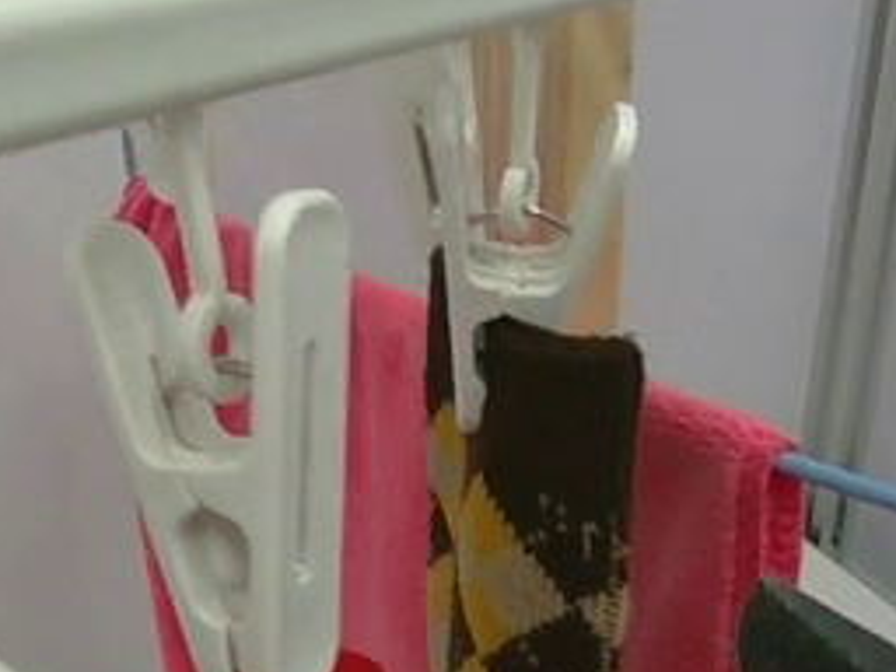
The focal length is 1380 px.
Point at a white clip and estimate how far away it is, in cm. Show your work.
Position in the image: (239, 509)
Endpoints: (113, 409), (344, 409)
Apparent size = 344 - 113 = 231 px
Real size ~ 2.5 cm
Distance from the camera = focal length * real size / apparent size = 1380 * 2.5 / 231 = 14.9 cm
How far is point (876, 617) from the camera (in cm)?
79.3
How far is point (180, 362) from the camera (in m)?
0.14
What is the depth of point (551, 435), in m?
0.20
